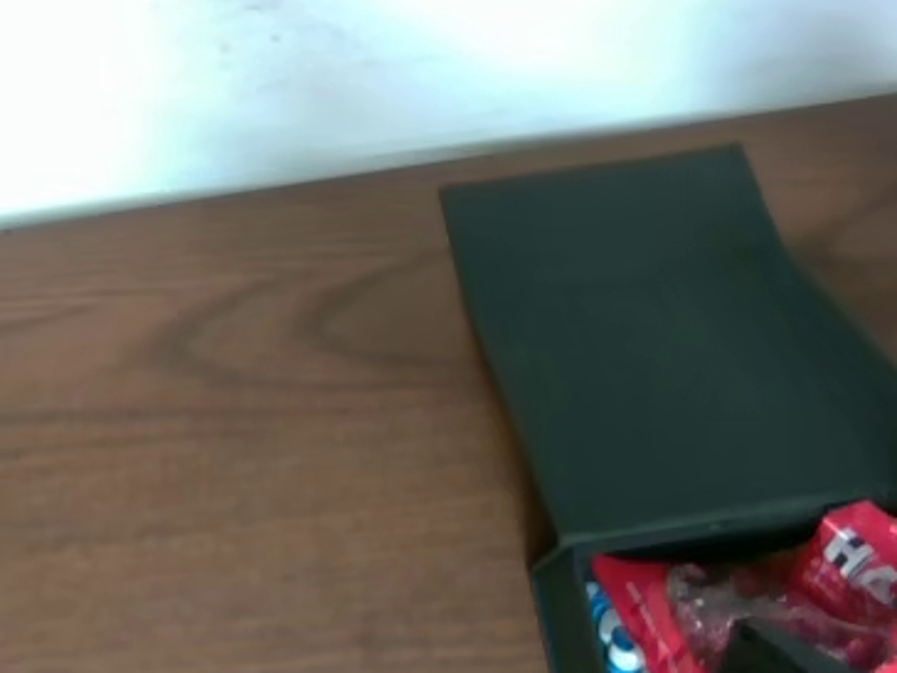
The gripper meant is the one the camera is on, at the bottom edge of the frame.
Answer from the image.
Query: In the left-right direction, how far is the box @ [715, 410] from the fingers? Report lengths in centimetres. A rough figure will do. Reply in plain English.
Result: Looks like 19 cm right.
Query: How deep is the box relative to the fingertips, in the gripper's pointing direction? Report lengths in centimetres. A rough figure will do. Reply in plain English.
Result: 28 cm from the fingertips.
